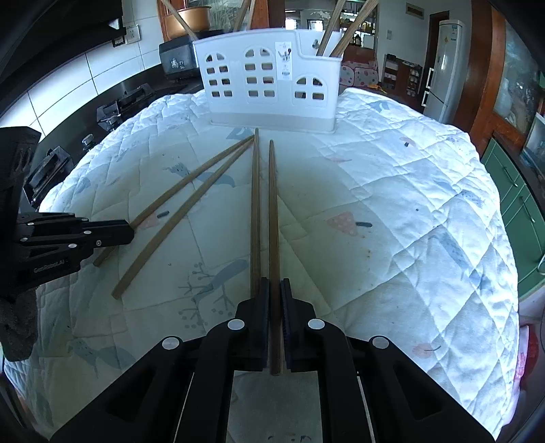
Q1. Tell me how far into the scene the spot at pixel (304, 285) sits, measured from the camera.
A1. Estimated at 135 millimeters.

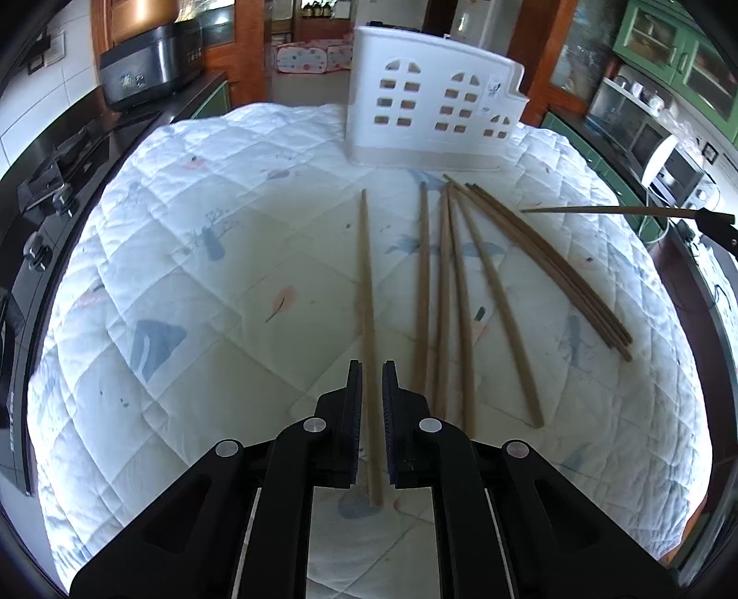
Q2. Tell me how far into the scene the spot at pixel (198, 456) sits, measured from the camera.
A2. Estimated at 119 millimeters.

